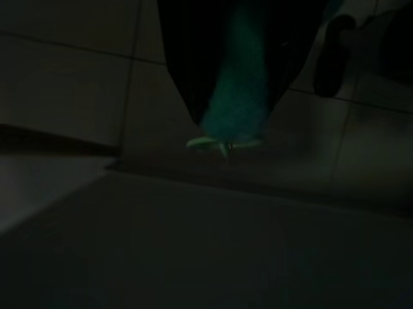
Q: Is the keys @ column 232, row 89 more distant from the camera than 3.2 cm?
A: Yes
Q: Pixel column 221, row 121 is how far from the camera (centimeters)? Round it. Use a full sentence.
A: Seen from the camera, pixel column 221, row 121 lies at a depth of 8 cm.
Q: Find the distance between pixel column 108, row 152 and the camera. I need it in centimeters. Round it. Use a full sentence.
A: In camera coordinates, pixel column 108, row 152 has a depth of 67 cm.
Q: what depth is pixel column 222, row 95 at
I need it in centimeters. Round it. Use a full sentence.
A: Pixel column 222, row 95 appears at a camera distance of 8 cm.
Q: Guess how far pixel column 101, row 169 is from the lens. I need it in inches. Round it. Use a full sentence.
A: The depth of pixel column 101, row 169 is 27 in.
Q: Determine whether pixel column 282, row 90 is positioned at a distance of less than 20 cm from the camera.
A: Yes
